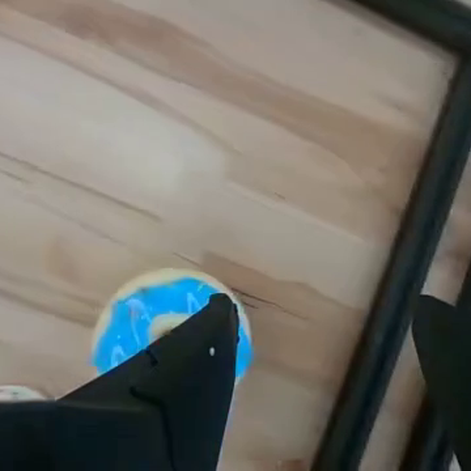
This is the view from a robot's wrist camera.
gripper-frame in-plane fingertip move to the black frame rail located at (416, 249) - 68 millimetres to the right, 40 millimetres down.
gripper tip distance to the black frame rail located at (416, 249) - 165 millimetres.
